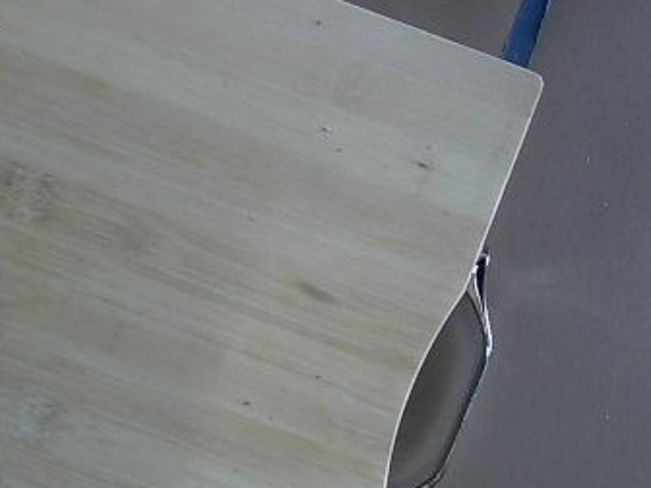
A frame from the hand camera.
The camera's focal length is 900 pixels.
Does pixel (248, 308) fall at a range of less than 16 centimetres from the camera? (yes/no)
no
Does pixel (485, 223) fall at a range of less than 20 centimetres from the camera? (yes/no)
no
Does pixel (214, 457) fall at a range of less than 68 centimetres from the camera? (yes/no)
yes
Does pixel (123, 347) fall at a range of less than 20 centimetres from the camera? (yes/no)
no
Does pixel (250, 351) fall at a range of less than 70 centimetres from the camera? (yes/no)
yes
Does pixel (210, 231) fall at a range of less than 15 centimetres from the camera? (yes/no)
no
